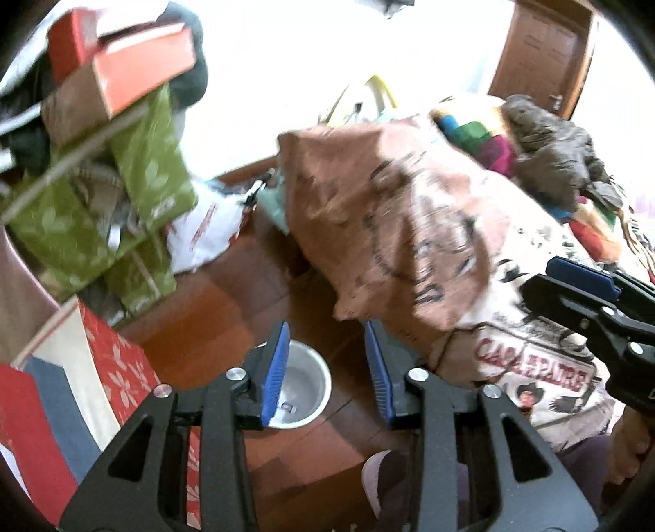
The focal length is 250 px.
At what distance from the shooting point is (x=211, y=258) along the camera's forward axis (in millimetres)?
796

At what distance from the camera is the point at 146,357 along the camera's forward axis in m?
0.570

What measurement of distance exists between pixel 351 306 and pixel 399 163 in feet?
0.764

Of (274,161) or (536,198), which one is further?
(274,161)

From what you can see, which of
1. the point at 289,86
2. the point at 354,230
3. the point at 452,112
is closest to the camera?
the point at 354,230

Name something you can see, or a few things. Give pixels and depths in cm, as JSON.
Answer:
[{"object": "red-brown wood floor", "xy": [229, 311], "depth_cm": 71.2}]

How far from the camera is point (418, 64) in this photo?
1.185 meters

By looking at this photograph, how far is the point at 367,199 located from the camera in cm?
38.0

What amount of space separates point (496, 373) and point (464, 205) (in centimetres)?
28.2

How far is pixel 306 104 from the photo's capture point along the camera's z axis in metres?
1.005

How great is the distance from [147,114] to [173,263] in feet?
1.785

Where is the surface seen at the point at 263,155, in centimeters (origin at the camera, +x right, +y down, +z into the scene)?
(-30.1, -50.9, 107.1)

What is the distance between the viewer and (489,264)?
1.043ft

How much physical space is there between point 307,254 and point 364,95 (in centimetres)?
114.3

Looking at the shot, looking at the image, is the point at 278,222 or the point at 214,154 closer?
the point at 278,222

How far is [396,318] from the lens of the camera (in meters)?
0.395

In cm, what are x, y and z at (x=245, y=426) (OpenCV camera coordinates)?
(-2.5, 4.9, 6.2)

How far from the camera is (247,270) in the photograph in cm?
80.8
